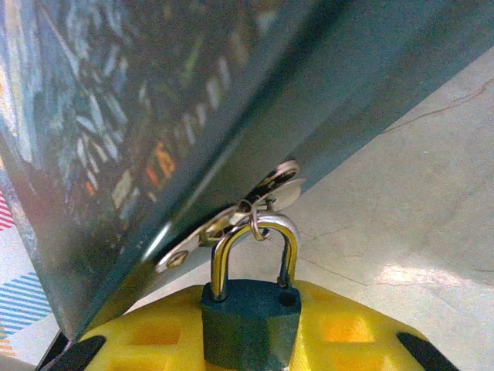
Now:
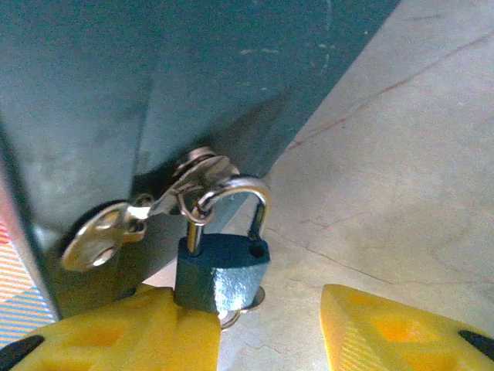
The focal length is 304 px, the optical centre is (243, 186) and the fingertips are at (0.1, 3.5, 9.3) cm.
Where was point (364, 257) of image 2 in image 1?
[345, 264]
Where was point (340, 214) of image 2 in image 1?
[329, 228]
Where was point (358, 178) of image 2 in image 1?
[346, 199]
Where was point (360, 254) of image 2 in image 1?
[342, 261]
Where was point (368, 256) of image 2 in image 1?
[348, 263]
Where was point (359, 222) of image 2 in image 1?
[343, 235]
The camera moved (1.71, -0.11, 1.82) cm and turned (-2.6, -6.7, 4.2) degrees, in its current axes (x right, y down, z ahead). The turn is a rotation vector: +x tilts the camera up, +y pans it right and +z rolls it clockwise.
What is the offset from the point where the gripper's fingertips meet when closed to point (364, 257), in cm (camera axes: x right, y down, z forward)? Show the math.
Same point in image 1: (345, 264)
Lens distortion: small
With the camera's turn undone = (345, 264) rotated by (2.6, 6.7, -4.2) degrees = (390, 244)
Shift in x = 390 - 364 = 26 px
Pixels from centre = 390 - 243 = 147 px
Depth = (focal length · move right - pixels from centre · move ahead) / shift = (304 · 1.71 - 147 · 1.82) / 26 = (519.84 - 267.54) / 26 = 252.3 / 26 = 9.7 cm
Right of the camera = (x - centre x) · depth / focal length = (364 - 243) · 9.7 / 304 = 3.9 cm
Down from the camera = (y - centre y) · depth / focal length = (257 - 186) · 9.7 / 304 = 2.3 cm
From the fingertips = (right, down, depth) - fingertips = (3.9, 2.3, 9.7) - (0.1, 3.5, 9.3) = (3.8, -1.2, 0.4) cm
If I closed now, would that point be between the fingertips? maybe
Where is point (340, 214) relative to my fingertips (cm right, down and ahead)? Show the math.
Same point in image 1: (329, 228)
Lens distortion: small
With the camera's turn undone = (329, 228) rotated by (2.6, 6.7, -4.2) degrees = (371, 208)
Shift in x = 371 - 340 = 31 px
Pixels from centre = 371 - 243 = 128 px
Depth = (focal length · move right - pixels from centre · move ahead) / shift = (304 · 1.71 - 128 · 1.82) / 31 = (519.84 - 232.96) / 31 = 286.88 / 31 = 9.3 cm
Right of the camera = (x - centre x) · depth / focal length = (340 - 243) · 9.3 / 304 = 3.0 cm
Down from the camera = (y - centre y) · depth / focal length = (214 - 186) · 9.3 / 304 = 0.9 cm
From the fingertips = (right, down, depth) - fingertips = (3.0, 0.9, 9.3) - (0.1, 3.5, 9.3) = (2.9, -2.6, 0.0) cm
If I closed now, would that point be between the fingertips? no
